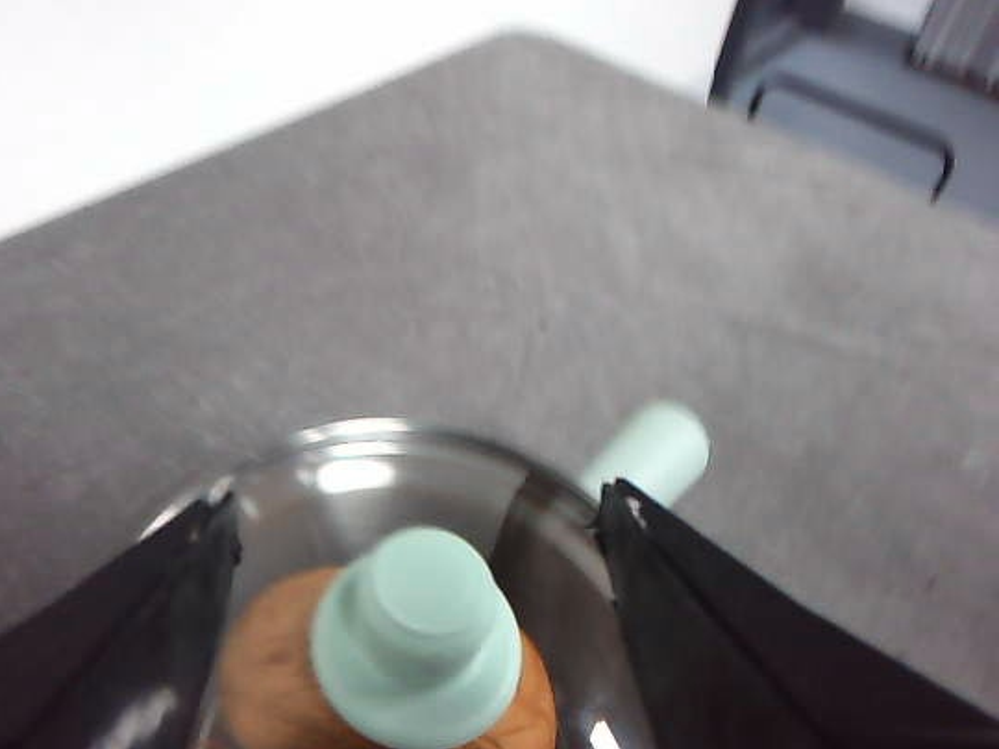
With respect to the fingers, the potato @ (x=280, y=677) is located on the left.
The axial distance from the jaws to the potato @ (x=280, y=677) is 6.7 centimeters.
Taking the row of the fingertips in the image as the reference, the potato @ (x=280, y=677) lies below it.
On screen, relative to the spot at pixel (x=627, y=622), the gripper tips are higher.
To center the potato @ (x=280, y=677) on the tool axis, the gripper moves 3.8 centimeters left and 9.6 centimeters down.
